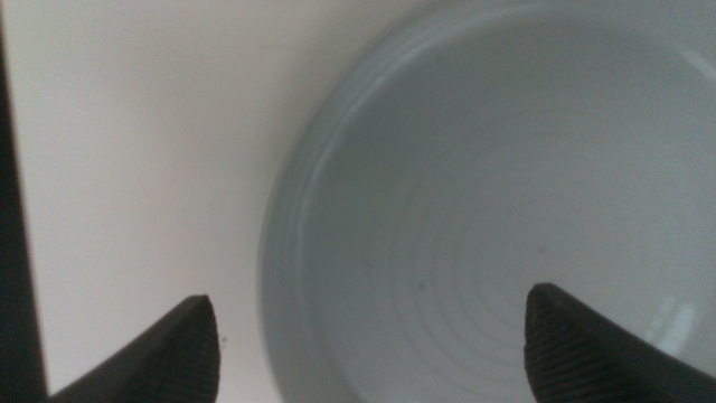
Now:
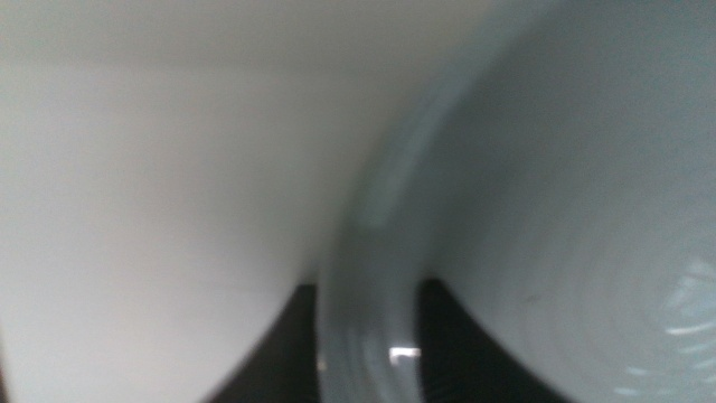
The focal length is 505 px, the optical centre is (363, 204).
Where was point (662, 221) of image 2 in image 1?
[519, 244]
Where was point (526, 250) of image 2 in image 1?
[426, 269]
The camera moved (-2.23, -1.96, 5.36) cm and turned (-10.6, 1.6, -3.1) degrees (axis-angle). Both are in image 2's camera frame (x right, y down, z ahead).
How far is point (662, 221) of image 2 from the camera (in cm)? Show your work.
In image 1: (519, 244)
Lens distortion: small
With the camera's turn undone = (519, 244) rotated by (10.6, -1.6, 3.1) degrees = (504, 158)
Disparity in x = 504 - 662 = -158 px
Pixels from centre = 504 - 363 = 141 px
Depth = (focal length * move right - pixels from centre * move ahead) / disparity = (505 * (-2.23) - 141 * 5.36) / (-158) = (-1126.15 - 755.76) / (-158) = -1881.91 / (-158) = 11.9 cm
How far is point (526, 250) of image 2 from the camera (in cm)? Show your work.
In image 1: (426, 269)
Lens distortion: small
With the camera's turn undone = (426, 269) rotated by (10.6, -1.6, 3.1) degrees = (410, 178)
Disparity in x = 410 - 526 = -116 px
Pixels from centre = 410 - 363 = 47 px
Depth = (focal length * move right - pixels from centre * move ahead) / disparity = (505 * (-2.23) - 47 * 5.36) / (-116) = (-1126.15 - 251.92) / (-116) = -1378.07 / (-116) = 11.9 cm
